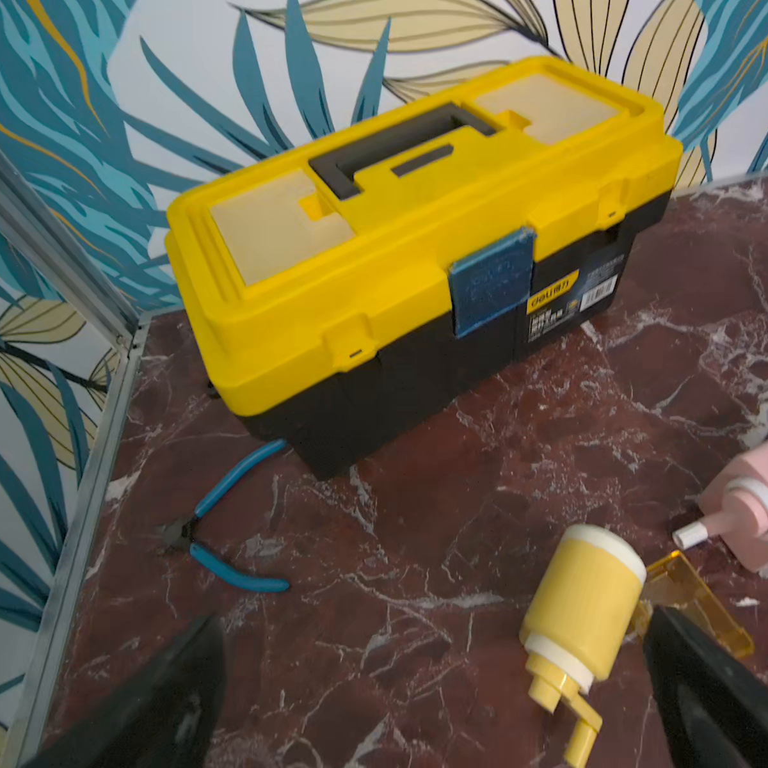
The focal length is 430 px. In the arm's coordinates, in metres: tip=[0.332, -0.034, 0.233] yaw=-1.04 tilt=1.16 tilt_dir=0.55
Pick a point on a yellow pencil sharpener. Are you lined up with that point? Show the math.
Yellow pencil sharpener: pixel (593, 593)
Spot straight below the gripper: (460, 709)
Gap right in the image ≈ 0.072 m
Gap up in the image ≈ 0.040 m
Image right, in the arm's axes = (cos(yaw), sin(yaw)) = (cos(-1.04), sin(-1.04)) = (0.506, -0.862)
Image up, in the arm's axes = (-sin(yaw), cos(yaw)) = (0.862, 0.506)
Move = gap right · image right + gap up · image up = 0.072 · (0.506, -0.862) + 0.040 · (0.862, 0.506) = (0.071, -0.042) m
New position = tip + move = (0.332, -0.034) + (0.071, -0.042) = (0.403, -0.076) m
Distance to move = √(0.071² + (-0.042)²) = 0.082 m
Lined up (within 0.02 m)? 0.082 ≥ 0.02, so no
